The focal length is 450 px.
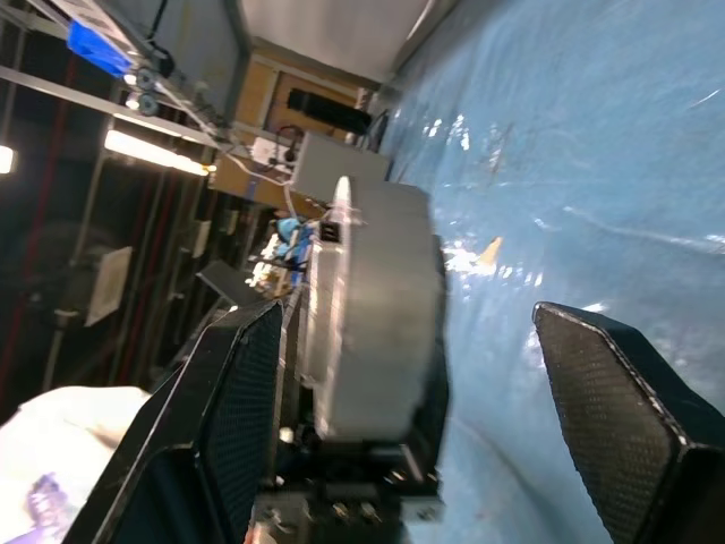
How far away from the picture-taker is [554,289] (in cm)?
26.4

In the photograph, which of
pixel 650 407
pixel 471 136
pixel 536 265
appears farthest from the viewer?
pixel 471 136

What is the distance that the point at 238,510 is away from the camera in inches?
2.80

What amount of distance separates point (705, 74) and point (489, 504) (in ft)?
0.821

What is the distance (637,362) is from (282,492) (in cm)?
11.2

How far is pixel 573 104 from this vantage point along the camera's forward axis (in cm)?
30.2

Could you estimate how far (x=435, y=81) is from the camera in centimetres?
73.2

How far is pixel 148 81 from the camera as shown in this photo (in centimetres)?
63.6

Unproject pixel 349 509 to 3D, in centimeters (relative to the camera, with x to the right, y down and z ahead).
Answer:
(-0.2, 7.4, 13.9)

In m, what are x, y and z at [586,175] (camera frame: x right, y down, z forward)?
(0.138, -0.060, 0.266)

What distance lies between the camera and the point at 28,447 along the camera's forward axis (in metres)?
0.815

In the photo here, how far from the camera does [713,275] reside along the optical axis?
0.169 metres

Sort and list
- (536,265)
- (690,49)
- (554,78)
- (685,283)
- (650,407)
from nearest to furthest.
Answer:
1. (650,407)
2. (685,283)
3. (690,49)
4. (536,265)
5. (554,78)

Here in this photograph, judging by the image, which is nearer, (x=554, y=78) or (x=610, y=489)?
(x=610, y=489)

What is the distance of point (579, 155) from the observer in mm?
280

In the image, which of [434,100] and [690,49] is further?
[434,100]

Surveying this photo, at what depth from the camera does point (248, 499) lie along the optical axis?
7.6cm

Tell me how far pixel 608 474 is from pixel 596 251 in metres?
0.192

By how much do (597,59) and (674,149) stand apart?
11.9 centimetres

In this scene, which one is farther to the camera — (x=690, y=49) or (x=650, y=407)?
(x=690, y=49)

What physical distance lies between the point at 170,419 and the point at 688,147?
235mm

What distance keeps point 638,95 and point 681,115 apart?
41 mm

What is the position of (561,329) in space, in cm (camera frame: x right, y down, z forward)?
(4.2, 1.1, 9.2)
